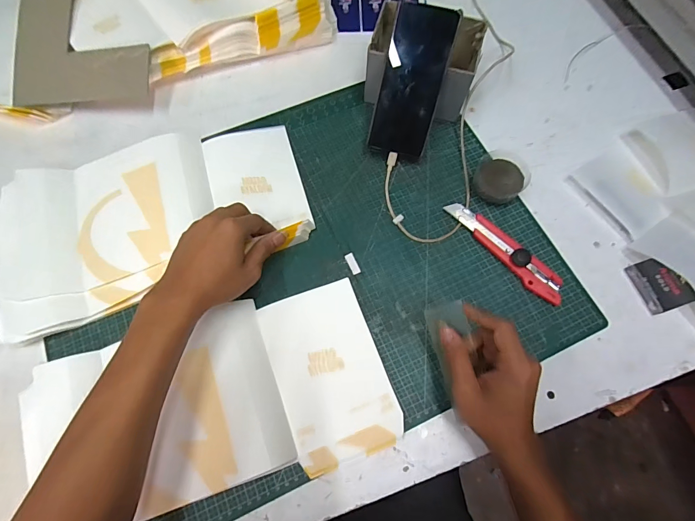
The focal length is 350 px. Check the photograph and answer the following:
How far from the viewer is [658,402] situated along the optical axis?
0.994m

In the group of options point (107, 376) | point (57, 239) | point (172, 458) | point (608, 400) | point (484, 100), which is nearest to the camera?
point (107, 376)

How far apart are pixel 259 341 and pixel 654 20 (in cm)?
73.6

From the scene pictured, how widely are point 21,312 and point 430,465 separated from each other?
46.8 centimetres

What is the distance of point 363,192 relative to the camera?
471 millimetres

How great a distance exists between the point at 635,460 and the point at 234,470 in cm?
114.9

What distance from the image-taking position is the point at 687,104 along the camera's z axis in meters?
0.528

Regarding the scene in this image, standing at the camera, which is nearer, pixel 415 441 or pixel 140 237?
pixel 415 441

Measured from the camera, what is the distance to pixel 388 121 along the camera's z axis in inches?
18.14

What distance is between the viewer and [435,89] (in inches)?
17.28

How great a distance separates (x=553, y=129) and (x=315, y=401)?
0.495 m

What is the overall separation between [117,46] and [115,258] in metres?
0.323

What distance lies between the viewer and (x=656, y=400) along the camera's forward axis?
99.9 cm

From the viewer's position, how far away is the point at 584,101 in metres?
0.546

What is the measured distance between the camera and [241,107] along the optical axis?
1.752ft

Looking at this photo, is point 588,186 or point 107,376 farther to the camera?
point 588,186

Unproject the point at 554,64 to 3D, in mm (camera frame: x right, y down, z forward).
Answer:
(325, -308, 568)

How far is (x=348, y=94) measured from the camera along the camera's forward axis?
1.753 ft

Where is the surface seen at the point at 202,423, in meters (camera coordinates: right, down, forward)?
(-0.144, 0.162, 0.345)

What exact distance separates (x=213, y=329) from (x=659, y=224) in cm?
55.5

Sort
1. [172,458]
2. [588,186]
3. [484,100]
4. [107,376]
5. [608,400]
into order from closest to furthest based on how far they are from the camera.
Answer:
[107,376] < [172,458] < [608,400] < [588,186] < [484,100]

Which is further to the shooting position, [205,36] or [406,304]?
[205,36]

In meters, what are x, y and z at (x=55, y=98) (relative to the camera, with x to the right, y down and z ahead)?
(-0.424, -0.234, 0.518)
